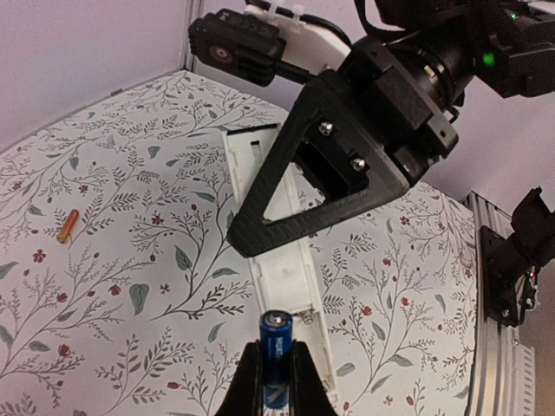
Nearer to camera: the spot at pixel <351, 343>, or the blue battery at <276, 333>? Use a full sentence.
For the spot at pixel <351, 343> versus the blue battery at <276, 333>, closer to the camera is the blue battery at <276, 333>.

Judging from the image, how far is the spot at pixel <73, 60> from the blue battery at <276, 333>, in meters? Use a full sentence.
The real-world distance between the spot at pixel <73, 60> and the blue battery at <276, 333> is approximately 0.557 meters.

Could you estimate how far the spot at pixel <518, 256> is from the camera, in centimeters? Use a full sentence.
The spot at pixel <518, 256> lies at roughly 32.7 centimeters from the camera.

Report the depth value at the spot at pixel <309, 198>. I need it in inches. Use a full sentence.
The z-distance from the camera to the spot at pixel <309, 198> is 15.8 inches.

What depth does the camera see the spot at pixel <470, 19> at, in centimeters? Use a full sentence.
The range from the camera to the spot at pixel <470, 19> is 13.5 centimeters.

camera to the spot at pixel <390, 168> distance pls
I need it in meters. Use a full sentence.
The distance between the lens and the spot at pixel <390, 168> is 0.122 meters.

